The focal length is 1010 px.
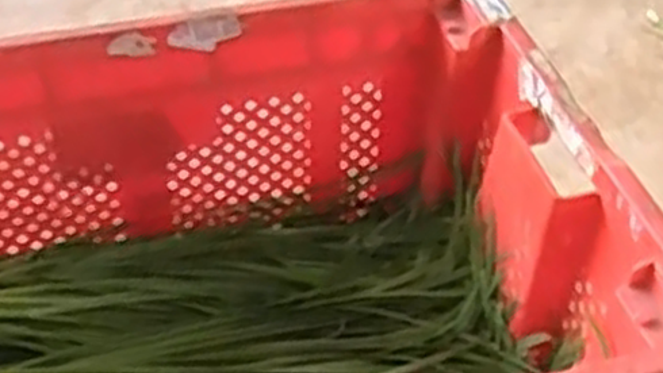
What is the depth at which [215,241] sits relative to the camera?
87.5 centimetres

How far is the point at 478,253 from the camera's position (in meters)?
0.828

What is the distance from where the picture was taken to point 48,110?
817mm

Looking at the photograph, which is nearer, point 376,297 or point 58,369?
point 58,369

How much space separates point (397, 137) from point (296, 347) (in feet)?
0.779

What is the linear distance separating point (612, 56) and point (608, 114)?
110 millimetres

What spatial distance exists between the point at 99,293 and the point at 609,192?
1.343ft

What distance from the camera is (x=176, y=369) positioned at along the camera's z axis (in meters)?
0.771

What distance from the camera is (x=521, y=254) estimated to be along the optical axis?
0.766 meters

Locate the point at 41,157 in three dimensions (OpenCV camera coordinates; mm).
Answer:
(-242, -24, 842)

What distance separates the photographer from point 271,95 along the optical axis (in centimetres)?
86.7

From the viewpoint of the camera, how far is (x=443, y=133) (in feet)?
2.917

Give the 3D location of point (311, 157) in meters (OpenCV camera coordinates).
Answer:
(-0.018, -0.026, 0.924)

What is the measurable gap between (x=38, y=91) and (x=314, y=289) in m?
0.275

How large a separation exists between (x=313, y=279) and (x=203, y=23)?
0.229 m

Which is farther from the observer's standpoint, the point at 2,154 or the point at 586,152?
the point at 2,154

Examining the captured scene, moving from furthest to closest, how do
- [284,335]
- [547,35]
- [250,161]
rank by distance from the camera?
[547,35]
[250,161]
[284,335]

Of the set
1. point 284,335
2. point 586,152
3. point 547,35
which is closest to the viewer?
point 586,152

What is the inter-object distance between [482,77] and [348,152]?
0.494ft

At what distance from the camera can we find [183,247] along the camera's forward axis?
867 mm

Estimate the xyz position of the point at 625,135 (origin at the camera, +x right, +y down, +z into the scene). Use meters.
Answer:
(0.344, -0.059, 1.194)

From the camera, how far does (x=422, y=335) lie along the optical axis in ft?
2.677
